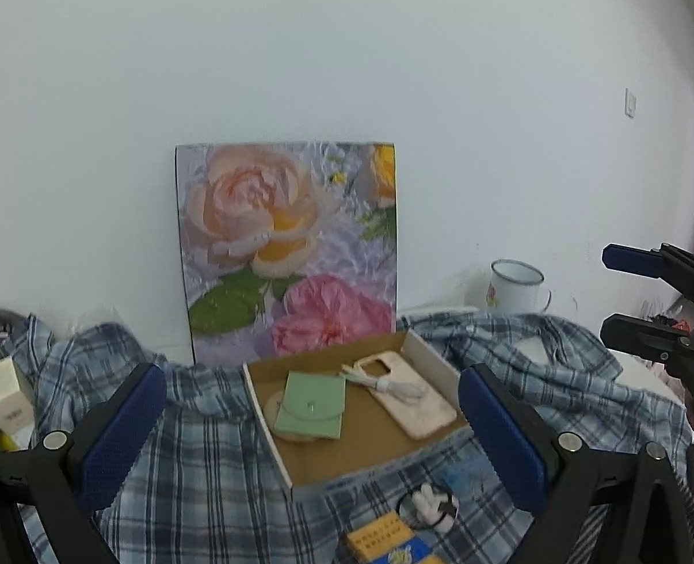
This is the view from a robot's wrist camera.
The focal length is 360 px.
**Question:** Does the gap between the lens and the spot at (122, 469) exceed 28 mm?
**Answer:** Yes.

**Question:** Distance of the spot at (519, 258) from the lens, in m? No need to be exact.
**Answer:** 0.74

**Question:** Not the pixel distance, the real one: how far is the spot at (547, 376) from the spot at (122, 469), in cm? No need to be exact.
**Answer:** 52

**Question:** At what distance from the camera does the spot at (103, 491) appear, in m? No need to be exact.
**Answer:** 0.06

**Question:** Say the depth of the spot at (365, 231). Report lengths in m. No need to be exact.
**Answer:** 0.49

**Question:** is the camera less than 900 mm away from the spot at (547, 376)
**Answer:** Yes.

